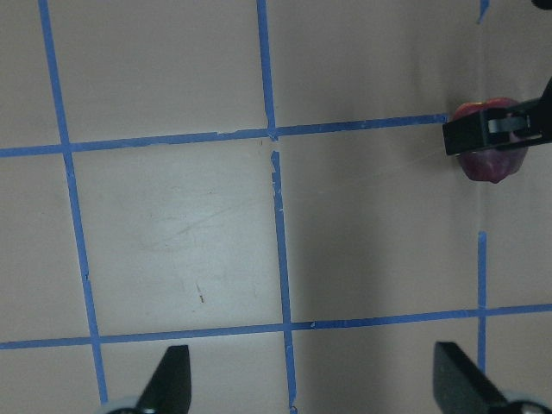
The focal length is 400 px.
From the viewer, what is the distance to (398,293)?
1.604ft

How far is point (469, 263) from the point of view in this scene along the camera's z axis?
1.583ft

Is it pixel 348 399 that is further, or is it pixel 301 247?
pixel 348 399

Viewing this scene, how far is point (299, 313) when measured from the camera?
0.494 meters

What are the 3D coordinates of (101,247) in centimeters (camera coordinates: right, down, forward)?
(-21.3, 4.6, 48.1)

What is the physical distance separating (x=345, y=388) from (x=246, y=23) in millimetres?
455

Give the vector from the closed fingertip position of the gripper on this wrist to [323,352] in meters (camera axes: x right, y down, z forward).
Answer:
(0.045, 0.123, 0.342)

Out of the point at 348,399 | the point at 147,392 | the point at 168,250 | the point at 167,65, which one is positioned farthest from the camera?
the point at 348,399

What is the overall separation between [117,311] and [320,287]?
0.252 metres

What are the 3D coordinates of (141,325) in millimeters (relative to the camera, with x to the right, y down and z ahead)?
(-169, 145, 497)

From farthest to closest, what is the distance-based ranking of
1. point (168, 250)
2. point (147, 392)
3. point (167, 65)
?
point (168, 250), point (167, 65), point (147, 392)

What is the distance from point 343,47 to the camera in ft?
1.454

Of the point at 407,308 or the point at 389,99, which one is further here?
the point at 407,308

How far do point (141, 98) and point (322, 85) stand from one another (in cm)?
20.5

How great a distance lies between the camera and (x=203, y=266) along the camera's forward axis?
485 millimetres

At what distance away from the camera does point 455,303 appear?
49.1cm

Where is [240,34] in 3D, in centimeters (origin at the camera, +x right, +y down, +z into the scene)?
(-4.2, -19.2, 44.1)

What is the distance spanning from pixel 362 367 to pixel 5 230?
468 mm

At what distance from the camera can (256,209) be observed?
0.473 meters

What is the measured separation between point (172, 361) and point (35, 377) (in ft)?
1.621

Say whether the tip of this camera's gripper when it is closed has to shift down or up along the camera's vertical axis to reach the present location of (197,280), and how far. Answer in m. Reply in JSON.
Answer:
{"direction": "down", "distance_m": 0.030}

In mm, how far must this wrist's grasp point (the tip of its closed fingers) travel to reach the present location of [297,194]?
319

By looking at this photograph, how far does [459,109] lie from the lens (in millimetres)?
423

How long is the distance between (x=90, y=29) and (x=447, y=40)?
394 millimetres

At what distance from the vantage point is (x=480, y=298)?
490mm

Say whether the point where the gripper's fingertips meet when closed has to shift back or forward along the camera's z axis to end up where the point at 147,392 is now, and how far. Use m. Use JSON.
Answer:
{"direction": "back", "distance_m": 0.047}

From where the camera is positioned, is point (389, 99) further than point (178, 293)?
No
